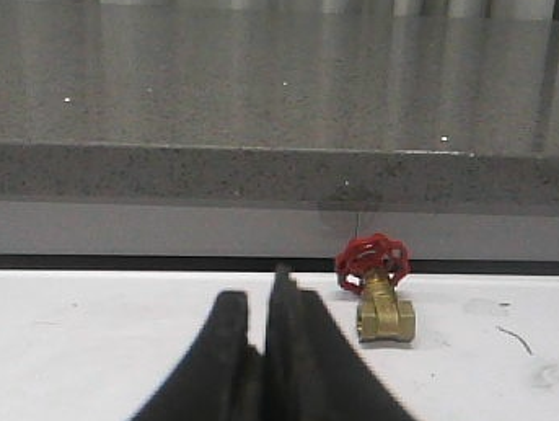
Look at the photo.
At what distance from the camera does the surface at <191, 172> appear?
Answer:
In camera coordinates, the surface at <191, 172> has a depth of 22.1 inches.
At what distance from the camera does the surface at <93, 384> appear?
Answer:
In camera coordinates, the surface at <93, 384> has a depth of 17.8 inches.
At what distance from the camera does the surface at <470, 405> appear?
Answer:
In camera coordinates, the surface at <470, 405> has a depth of 17.8 inches.
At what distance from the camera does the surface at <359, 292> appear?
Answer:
In camera coordinates, the surface at <359, 292> has a depth of 21.7 inches.
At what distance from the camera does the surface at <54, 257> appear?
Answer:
In camera coordinates, the surface at <54, 257> has a depth of 23.2 inches.
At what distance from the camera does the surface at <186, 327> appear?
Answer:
In camera coordinates, the surface at <186, 327> has a depth of 20.3 inches.
